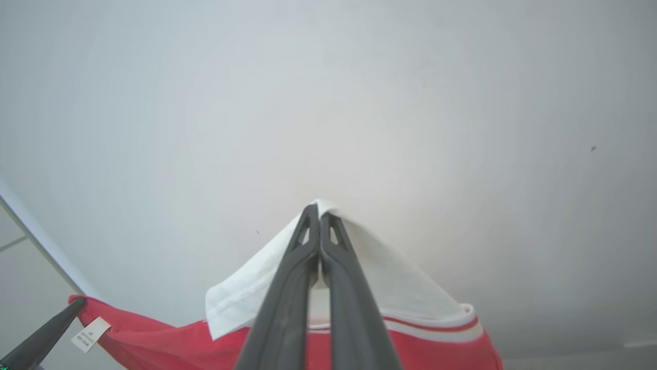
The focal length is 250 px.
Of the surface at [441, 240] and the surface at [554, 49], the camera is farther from the surface at [441, 240].
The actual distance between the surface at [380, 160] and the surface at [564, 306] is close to 15.1 inches.
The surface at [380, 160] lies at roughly 15.3 inches from the camera.
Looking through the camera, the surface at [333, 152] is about 15.8 inches away.
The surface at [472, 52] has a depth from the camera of 11.8 inches.
